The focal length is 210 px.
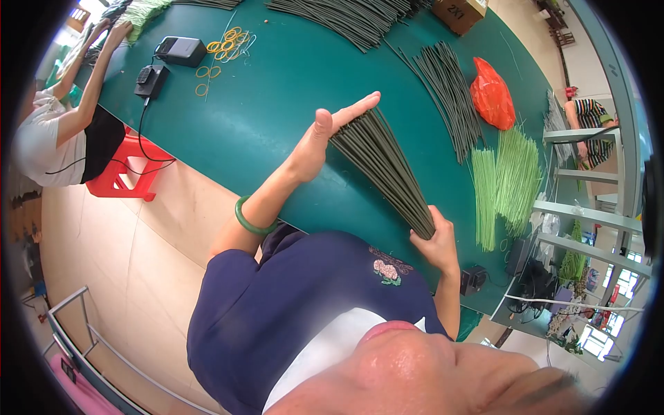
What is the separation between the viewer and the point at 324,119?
211 millimetres

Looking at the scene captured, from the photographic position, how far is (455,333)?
35.6 cm

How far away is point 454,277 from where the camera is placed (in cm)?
34.8

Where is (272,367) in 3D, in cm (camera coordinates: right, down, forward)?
(-4.9, 12.9, 13.1)

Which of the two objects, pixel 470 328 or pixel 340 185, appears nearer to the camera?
pixel 340 185

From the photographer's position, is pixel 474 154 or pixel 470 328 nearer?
pixel 474 154

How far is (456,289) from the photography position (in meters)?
0.354

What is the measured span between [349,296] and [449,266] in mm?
228

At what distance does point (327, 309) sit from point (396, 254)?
10.98 inches

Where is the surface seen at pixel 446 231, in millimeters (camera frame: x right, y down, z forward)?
(204, 44, 342)

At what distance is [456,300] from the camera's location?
0.355 meters

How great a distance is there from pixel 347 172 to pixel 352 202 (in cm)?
5.8

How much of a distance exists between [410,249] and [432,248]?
0.353 ft

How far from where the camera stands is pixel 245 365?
0.408 feet

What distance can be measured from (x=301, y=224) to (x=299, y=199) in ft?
0.159

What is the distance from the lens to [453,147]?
433mm

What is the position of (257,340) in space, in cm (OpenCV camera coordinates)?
(-6.5, 11.6, 15.0)

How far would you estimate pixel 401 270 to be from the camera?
310mm

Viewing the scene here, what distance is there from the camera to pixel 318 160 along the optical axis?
0.848 feet

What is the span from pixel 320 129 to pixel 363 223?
24.7 centimetres
